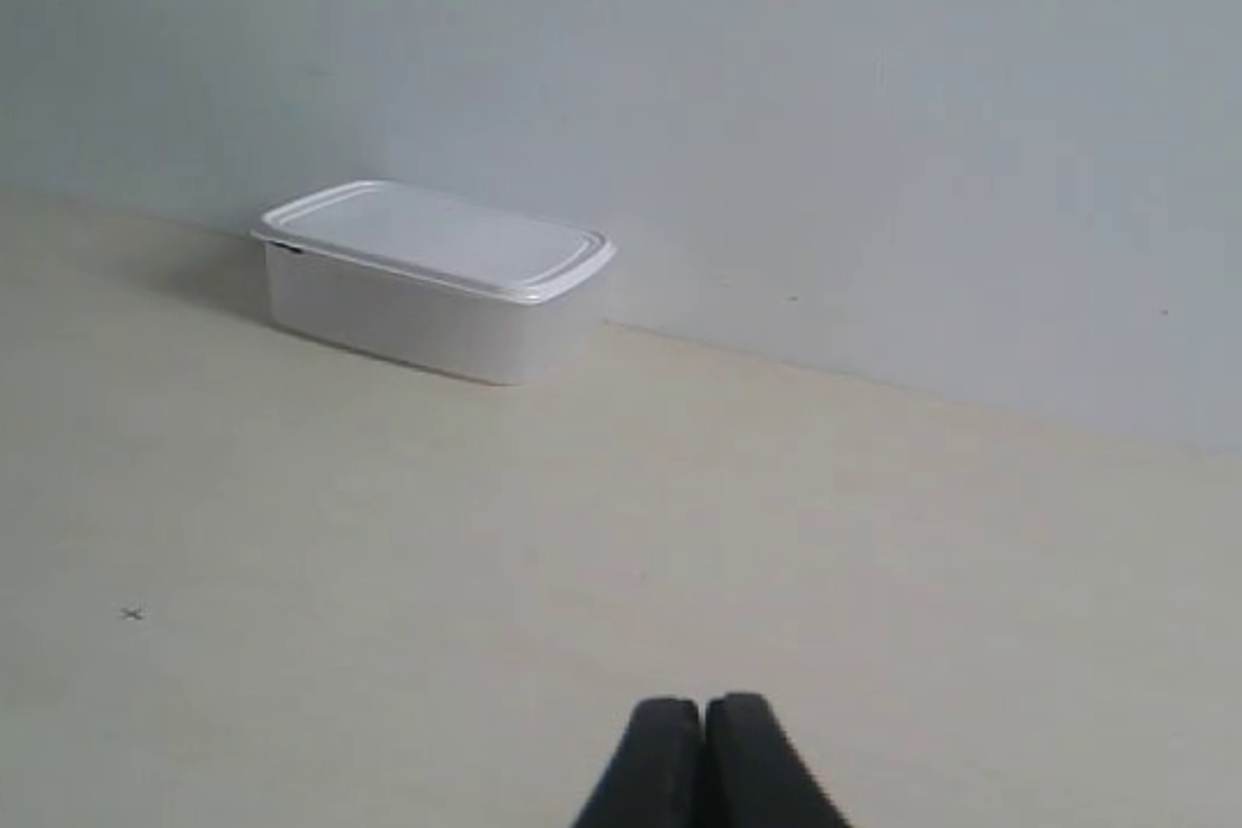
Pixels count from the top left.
From end to end, how long is the white container?
A) 8 inches B) 43 inches C) 14 inches D) 24 inches
A
The white container — depth?
A) 6 inches B) 24 inches C) 12 inches
B
